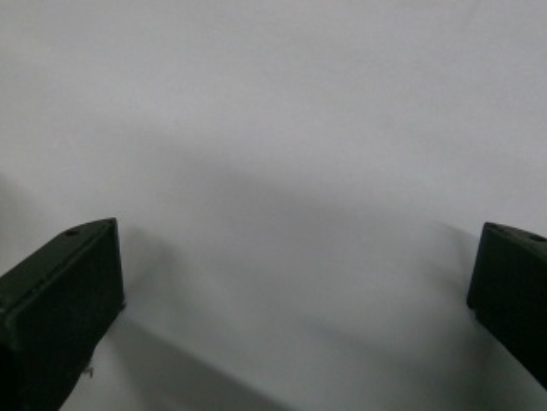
Q1. As seen in the photo, which lies farther from the camera: the spot at <493, 319> or the spot at <460, 156>?
A1. spot at <460, 156>

Q2. If you stretched a string from the spot at <344, 343> straight to the spot at <129, 113>, how long would it be? I need it in mm.
A2. 106

Q3. How far does the camera sit from the spot at <498, 52>? I need it in mm.
A3. 146

Q4. Measure the straight-line distance from the spot at <498, 52> to the spot at <493, 319>. I need it in mm.
A4. 110

Q5. Depth reading at the spot at <233, 209>? I need it in mm.
A5. 124

Q6. What distance separates the spot at <416, 161> from the camera? I need it in mm.
A6. 131

